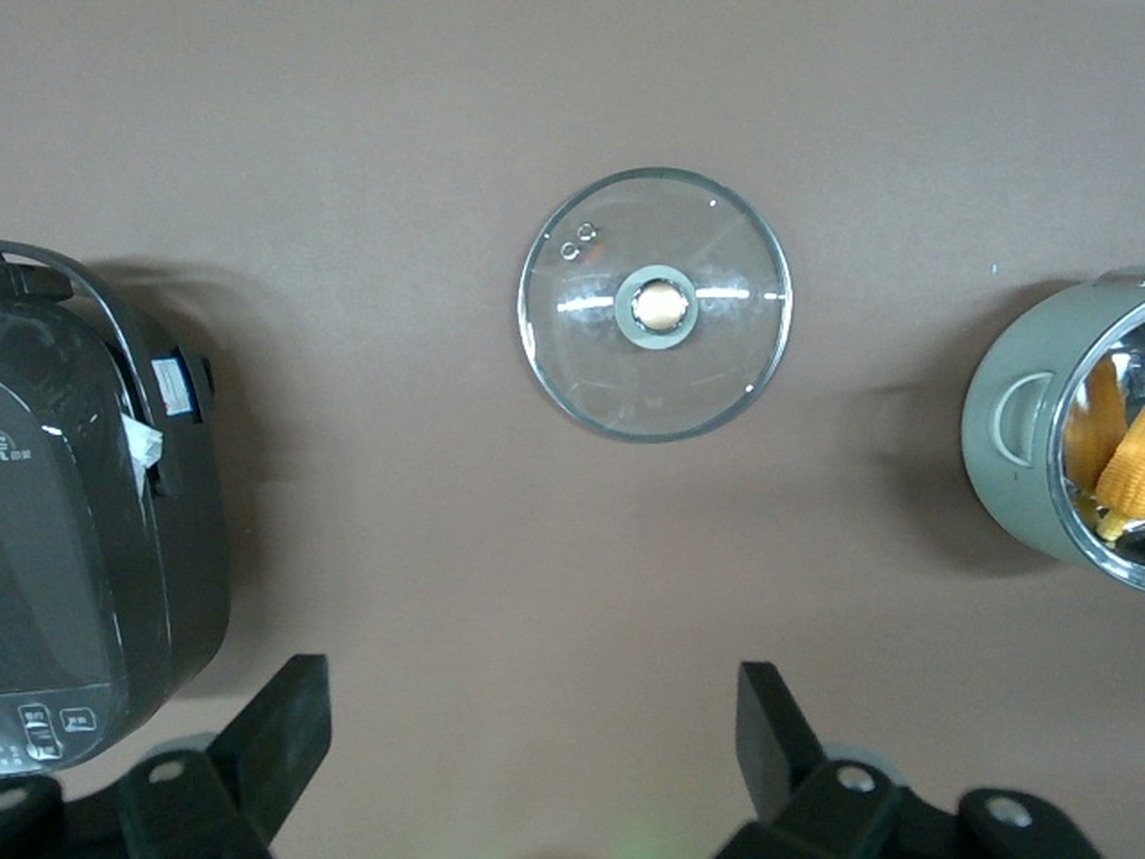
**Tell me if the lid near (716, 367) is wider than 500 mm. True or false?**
false

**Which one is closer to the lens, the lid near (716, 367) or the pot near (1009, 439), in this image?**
pot

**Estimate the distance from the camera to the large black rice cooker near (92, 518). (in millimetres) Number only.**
457

